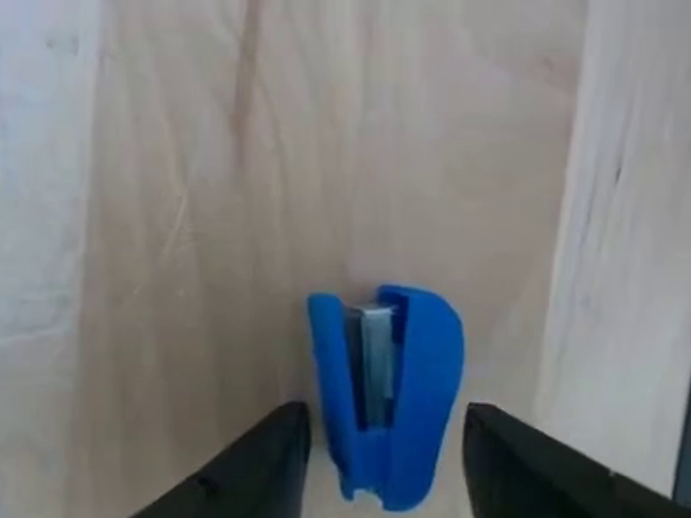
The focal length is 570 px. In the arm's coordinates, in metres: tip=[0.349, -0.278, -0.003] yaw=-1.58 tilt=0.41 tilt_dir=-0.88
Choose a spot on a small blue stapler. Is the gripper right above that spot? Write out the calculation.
Small blue stapler: at (385, 394)
Going straight down, the gripper lands at: (377, 420)
Error right in the picture ~ -0.010 m
Error up in the picture ~ 0.011 m
Picture right, in the arm's axes = (cos(yaw), sin(yaw)) = (cos(-1.58), sin(-1.58)) = (-0.009, -1.000)
Picture up, in the arm's axes = (-sin(yaw), cos(yaw)) = (1.000, -0.009)
Move = error right * picture right + error up * picture up = -0.010 * (-0.009, -1.000) + 0.011 * (1.000, -0.009) = (0.011, 0.010) m
Goal = tip + move = (0.349, -0.278) + (0.011, 0.010) = (0.360, -0.268) m
Length of the move = sqrt(0.011**2 + 0.010**2) = 0.015 m
Lined up (within 0.02 m)? 0.015 < 0.02, so yes
